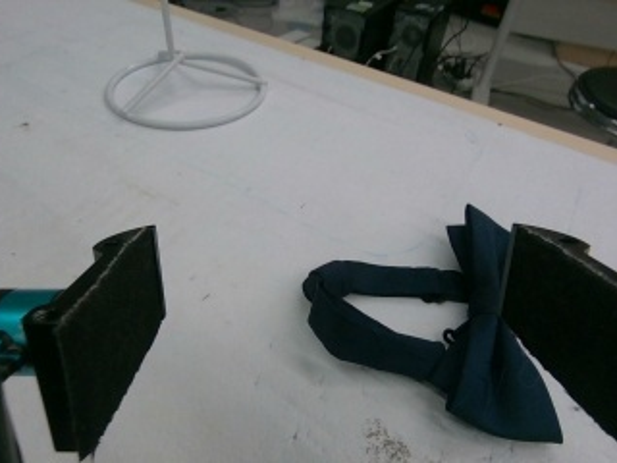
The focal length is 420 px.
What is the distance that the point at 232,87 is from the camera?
375 mm

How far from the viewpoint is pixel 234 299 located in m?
0.214

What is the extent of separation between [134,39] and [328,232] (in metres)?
0.341

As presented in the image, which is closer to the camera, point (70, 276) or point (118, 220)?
point (70, 276)

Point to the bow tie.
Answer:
[477, 355]

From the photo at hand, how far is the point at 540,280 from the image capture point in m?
0.091

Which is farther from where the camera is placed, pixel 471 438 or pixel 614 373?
pixel 471 438

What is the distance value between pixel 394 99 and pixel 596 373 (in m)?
0.339

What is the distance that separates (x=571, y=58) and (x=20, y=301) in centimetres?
268.6

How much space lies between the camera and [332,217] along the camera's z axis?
10.44 inches

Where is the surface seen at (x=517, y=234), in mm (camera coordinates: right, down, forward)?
(48, 1, 98)

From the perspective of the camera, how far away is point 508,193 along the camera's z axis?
0.297m

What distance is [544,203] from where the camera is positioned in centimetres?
29.2

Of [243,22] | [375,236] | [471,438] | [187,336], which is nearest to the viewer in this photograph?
[471,438]

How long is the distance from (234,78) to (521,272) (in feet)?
1.110

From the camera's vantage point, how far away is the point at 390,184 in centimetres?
29.4

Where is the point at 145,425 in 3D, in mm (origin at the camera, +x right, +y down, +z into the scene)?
(-66, 79, 166)

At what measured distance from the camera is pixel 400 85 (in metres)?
0.421
